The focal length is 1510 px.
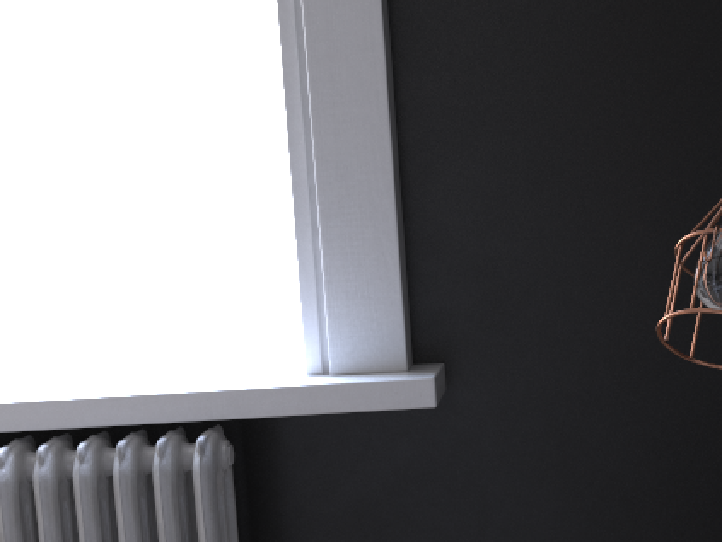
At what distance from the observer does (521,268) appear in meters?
3.57

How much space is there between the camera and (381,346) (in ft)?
11.4

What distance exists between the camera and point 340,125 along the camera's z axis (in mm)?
3468

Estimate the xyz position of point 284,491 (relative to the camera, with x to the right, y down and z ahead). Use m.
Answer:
(-0.18, 0.53, 3.67)

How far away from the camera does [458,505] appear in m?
3.62

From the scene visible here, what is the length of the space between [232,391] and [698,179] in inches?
46.5

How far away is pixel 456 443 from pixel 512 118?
2.57 ft

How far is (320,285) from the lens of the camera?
3542 millimetres

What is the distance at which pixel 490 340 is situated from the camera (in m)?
3.59

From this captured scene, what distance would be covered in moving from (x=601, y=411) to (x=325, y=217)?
0.80 metres

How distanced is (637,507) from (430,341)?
2.09 feet

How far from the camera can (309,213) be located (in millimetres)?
3519

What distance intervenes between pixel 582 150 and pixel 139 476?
1.26 m

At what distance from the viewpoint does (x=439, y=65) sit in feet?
11.7

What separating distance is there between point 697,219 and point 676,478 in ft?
2.04

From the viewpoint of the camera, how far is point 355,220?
11.4 feet

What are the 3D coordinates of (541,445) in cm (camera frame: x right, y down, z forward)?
(43, 42, 359)

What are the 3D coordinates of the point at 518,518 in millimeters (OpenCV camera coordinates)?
(376, 598, 3601)
